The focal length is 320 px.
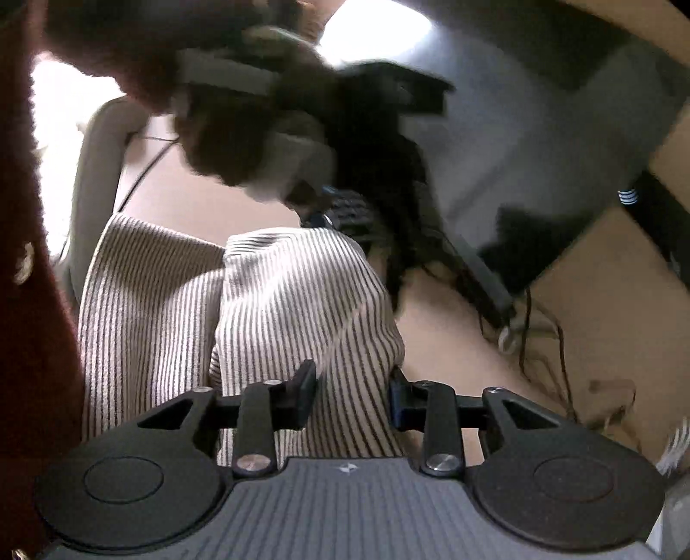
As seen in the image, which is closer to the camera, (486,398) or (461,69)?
(486,398)

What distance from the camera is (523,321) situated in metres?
0.435

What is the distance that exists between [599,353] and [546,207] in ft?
0.858

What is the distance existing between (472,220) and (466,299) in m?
0.189

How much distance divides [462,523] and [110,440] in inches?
2.88

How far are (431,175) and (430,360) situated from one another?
9.06 inches

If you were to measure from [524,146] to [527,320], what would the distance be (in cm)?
25.9

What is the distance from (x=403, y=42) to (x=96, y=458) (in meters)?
0.634

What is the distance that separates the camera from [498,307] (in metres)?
0.313

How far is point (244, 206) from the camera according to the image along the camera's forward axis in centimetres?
37.4

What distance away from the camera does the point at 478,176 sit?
1.138ft

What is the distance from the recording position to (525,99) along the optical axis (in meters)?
0.301

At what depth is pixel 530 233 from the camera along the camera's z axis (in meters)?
0.297

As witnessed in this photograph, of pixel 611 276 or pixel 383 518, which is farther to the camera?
pixel 611 276

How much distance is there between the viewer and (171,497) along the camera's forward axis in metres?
0.043

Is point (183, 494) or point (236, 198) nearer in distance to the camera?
point (183, 494)

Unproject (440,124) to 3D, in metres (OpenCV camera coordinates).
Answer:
(0.126, -0.223, 0.391)

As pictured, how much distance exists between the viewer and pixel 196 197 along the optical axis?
33.8 cm

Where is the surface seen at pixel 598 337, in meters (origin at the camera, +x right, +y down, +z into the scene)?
(0.374, 0.074, 0.373)

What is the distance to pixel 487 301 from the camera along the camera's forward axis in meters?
0.471

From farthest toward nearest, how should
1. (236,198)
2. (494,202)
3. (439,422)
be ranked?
(236,198)
(494,202)
(439,422)

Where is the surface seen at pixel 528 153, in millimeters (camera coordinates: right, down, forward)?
(203, -151, 301)

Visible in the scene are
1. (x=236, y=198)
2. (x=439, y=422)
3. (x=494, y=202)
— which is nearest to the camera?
(x=439, y=422)
